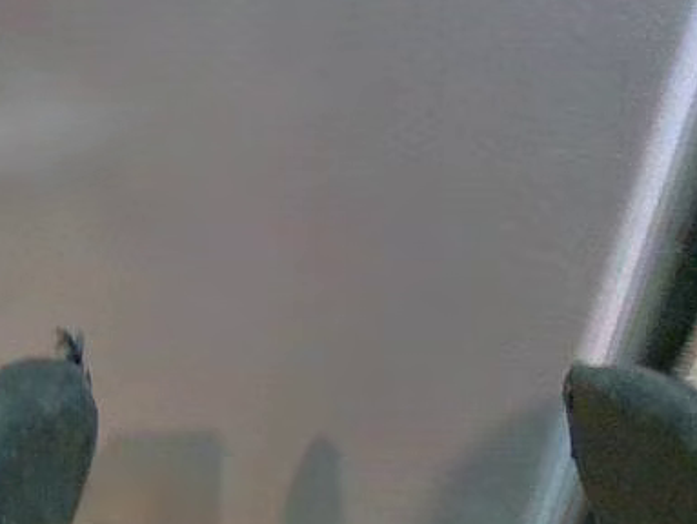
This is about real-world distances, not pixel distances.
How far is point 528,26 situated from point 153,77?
0.119 meters

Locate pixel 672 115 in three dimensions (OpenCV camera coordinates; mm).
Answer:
(75, -34, 183)

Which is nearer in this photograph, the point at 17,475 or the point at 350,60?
the point at 17,475

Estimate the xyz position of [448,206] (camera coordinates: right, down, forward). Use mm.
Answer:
(27, -15, 210)

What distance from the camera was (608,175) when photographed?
0.628 ft

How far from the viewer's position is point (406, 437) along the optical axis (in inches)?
9.39

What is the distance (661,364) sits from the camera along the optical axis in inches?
8.04

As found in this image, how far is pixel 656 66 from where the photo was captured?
18.1 centimetres

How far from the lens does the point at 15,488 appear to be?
66mm

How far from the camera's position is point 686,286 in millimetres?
197

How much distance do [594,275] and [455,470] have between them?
7.7 centimetres

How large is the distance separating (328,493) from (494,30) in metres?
0.163

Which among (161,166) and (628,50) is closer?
(628,50)

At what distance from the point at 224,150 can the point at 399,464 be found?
118mm

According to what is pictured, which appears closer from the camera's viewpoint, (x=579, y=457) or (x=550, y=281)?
(x=579, y=457)

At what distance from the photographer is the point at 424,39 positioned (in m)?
0.200

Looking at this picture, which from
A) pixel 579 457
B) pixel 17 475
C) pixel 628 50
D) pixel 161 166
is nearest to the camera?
pixel 17 475

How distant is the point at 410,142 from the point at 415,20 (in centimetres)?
3.2

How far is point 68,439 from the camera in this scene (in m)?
0.082

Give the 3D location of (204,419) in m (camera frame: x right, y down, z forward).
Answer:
(-0.055, 0.061, 0.277)

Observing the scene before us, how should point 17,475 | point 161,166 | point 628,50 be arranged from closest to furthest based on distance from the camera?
point 17,475
point 628,50
point 161,166

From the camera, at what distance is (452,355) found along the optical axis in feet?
0.731

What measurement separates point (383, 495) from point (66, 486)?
182 millimetres
